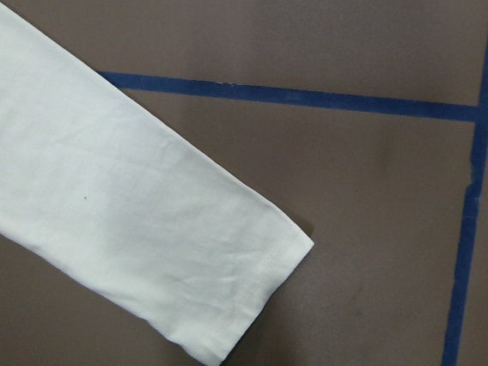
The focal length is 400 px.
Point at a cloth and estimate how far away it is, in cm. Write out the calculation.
Position in the image: (107, 194)
Edge pixels: (52, 264), (159, 121)
Size in pixels = sqrt((159 - 52)^2 + (264 - 121)^2) = 179 px
True size: about 12.5 cm
Distance = focal length * true size / size in pixels = 400 * 12.5 / 179 = 27.9 cm
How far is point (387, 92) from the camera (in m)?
0.254
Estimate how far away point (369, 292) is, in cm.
26.7
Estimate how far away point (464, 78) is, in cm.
25.0
